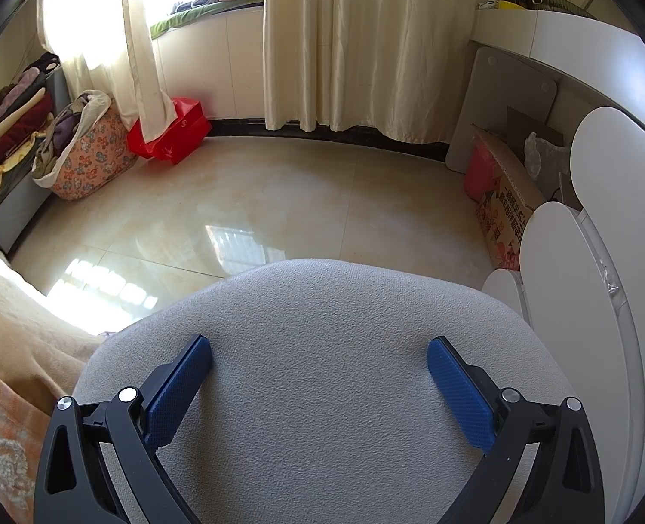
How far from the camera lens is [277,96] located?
0.798 m

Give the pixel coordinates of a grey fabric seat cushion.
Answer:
(322,392)

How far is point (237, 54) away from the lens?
767 mm

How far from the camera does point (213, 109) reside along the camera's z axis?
99.9 cm

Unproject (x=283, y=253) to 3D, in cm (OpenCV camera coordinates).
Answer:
(-10.9, -2.4, 73.4)

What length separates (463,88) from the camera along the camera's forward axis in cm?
74.1

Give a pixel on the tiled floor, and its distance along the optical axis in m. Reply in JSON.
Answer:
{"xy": [257, 207], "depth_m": 0.839}

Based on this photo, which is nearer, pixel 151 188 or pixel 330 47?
pixel 330 47

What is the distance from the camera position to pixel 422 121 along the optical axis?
0.836 m

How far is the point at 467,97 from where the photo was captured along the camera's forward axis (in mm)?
739

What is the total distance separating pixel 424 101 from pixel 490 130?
1.042 ft

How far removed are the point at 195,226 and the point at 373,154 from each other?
0.771 m

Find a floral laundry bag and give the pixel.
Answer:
(90,156)

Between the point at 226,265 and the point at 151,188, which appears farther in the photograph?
the point at 151,188

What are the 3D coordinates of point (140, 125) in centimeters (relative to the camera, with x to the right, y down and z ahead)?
(-82.9, -62.8, 87.5)

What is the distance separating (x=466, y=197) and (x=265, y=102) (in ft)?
2.791

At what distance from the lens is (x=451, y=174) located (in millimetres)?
1020

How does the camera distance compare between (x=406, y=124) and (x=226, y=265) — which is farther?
(x=406, y=124)

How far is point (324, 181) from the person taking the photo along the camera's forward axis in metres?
0.928

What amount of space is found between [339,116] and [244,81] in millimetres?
437

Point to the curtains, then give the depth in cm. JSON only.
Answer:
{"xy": [356, 57], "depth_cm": 69.5}
